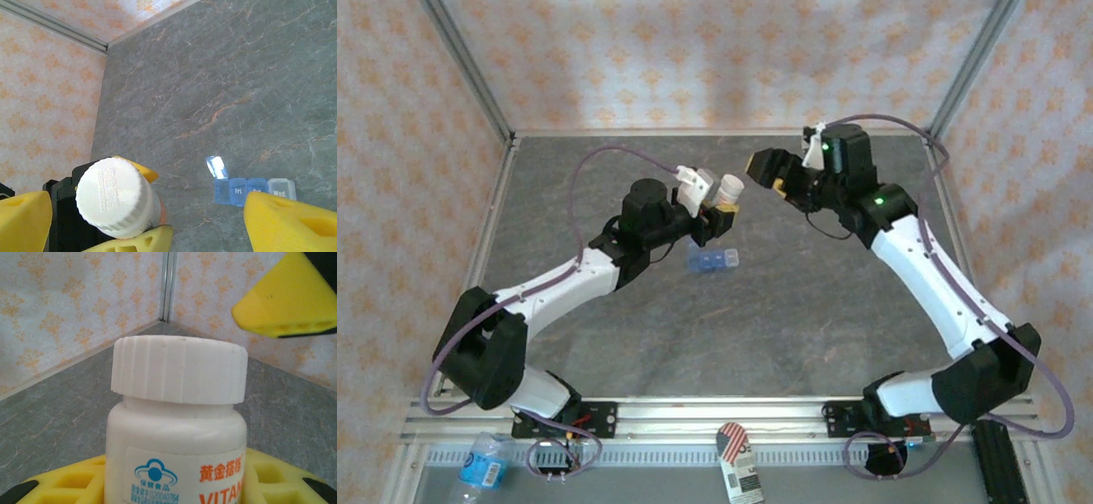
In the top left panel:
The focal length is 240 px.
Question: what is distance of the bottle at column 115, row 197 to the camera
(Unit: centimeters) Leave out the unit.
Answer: 13.3

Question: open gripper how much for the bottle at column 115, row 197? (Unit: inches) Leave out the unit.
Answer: 1.6

